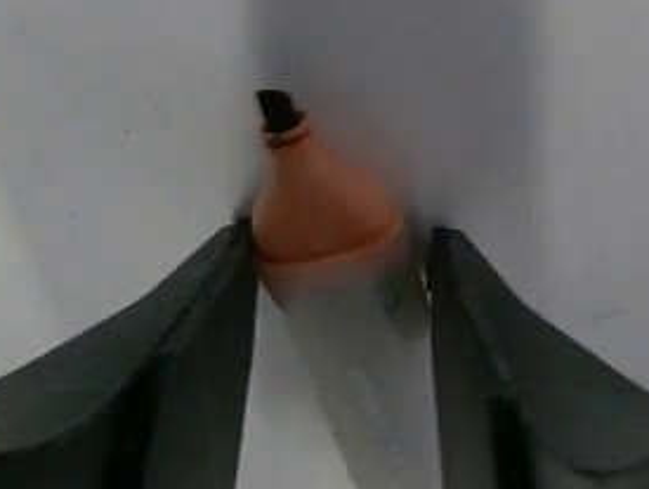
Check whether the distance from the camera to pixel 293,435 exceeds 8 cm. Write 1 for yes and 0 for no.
1
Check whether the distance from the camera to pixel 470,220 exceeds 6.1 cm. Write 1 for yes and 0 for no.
1
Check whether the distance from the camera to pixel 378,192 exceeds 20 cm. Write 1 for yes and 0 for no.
0
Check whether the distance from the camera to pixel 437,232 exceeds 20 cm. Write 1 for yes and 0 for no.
0
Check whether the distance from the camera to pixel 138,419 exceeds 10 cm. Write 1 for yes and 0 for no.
0
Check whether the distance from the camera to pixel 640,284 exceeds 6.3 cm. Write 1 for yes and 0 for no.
1
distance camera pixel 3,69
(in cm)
13.7
